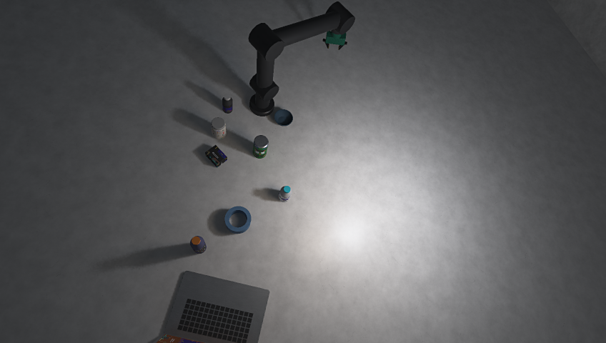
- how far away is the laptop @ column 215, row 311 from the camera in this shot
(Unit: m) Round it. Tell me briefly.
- 1.3 m from the camera.
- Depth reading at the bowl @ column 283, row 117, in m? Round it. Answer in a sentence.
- The depth is 1.7 m.
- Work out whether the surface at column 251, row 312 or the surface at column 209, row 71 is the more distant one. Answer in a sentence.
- The surface at column 209, row 71 is farther.
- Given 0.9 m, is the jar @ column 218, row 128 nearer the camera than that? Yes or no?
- No
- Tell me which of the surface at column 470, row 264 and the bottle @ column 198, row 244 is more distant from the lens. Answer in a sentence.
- The surface at column 470, row 264 is the more distant one.
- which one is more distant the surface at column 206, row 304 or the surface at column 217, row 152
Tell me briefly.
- The surface at column 217, row 152, by depth.
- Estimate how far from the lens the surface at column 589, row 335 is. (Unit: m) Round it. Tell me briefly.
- 1.6 m from the camera.
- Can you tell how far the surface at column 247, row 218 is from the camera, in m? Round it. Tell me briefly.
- Close to 1.4 m.
